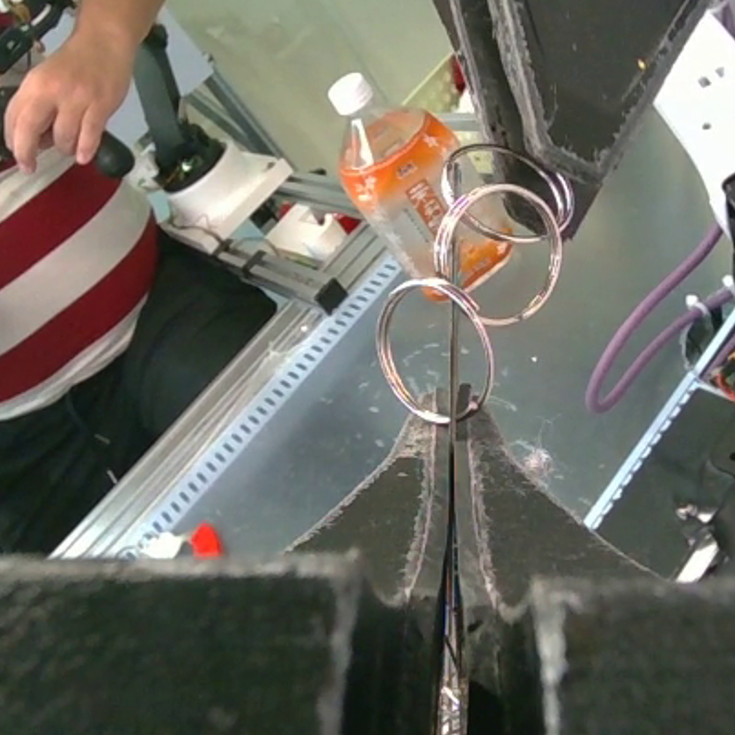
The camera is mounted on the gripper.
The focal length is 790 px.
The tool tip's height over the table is 12 inches.
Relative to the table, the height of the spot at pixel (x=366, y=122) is 7 inches.
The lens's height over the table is 16 inches.
